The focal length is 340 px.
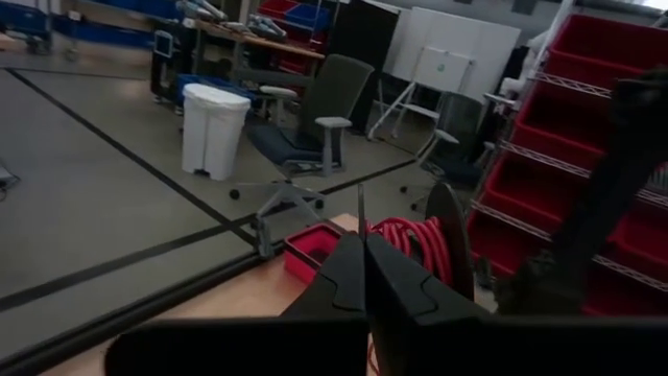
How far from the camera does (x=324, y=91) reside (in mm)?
2178

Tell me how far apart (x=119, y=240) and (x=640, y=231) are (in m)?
2.44

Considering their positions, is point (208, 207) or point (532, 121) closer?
point (532, 121)

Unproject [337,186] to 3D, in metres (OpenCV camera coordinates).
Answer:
(0.013, -0.039, 3.021)

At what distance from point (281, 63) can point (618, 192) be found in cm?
406.3

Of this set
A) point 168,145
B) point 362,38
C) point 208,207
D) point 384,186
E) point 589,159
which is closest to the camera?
point 589,159

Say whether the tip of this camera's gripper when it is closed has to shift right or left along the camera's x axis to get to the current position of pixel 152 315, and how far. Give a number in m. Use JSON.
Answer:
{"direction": "left", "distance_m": 0.231}

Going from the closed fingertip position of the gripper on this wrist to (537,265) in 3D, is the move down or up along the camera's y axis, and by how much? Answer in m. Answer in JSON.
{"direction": "down", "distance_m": 0.080}

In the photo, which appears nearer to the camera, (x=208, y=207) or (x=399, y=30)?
(x=208, y=207)

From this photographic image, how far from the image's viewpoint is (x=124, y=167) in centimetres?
234.2

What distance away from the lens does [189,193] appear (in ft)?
7.38

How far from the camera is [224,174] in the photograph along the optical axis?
8.386 ft

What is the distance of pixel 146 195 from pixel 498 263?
2069 mm

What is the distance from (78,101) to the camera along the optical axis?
127.67 inches

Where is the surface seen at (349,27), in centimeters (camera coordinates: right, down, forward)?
(16.6, -208.3, 429.6)

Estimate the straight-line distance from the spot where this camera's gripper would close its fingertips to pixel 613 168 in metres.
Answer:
0.41

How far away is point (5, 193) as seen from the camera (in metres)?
1.75

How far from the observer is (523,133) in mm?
1516

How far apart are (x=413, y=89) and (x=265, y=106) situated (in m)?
2.13

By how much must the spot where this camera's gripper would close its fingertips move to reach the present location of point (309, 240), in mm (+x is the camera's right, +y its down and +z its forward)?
(-57, 69, 487)

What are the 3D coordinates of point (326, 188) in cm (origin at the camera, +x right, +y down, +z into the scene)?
(-8.6, -2.0, 290.3)

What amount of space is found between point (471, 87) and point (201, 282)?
4402mm

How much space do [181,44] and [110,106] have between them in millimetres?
944

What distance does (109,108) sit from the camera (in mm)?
3285

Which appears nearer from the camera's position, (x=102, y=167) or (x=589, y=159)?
(x=589, y=159)

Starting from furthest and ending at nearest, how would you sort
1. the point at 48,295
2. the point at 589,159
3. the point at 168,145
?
the point at 168,145
the point at 589,159
the point at 48,295

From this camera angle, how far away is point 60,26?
4.27m
